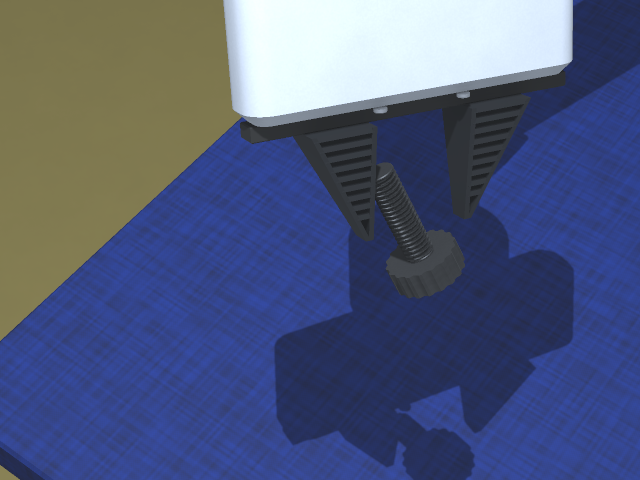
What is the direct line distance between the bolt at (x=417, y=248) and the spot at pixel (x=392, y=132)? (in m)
Between the bolt at (x=417, y=248) and the spot at pixel (x=392, y=132), the distance is 0.308 m.
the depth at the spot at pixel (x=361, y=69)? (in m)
From where the picture was taken, the spot at pixel (x=361, y=69) is about 0.450 m away.
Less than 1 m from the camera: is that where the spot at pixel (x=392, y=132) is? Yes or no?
Yes.
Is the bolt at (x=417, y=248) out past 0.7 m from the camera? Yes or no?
No.
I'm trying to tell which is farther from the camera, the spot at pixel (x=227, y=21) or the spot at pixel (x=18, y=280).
Of the spot at pixel (x=227, y=21) and the spot at pixel (x=18, y=280), the more remote from the camera is the spot at pixel (x=18, y=280).
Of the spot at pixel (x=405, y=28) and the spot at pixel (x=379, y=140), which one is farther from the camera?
When the spot at pixel (x=379, y=140) and the spot at pixel (x=405, y=28) are compared by camera distance, the farther is the spot at pixel (x=379, y=140).
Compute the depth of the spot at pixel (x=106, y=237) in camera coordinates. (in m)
The spot at pixel (x=106, y=237) lies at roughly 1.791 m from the camera.
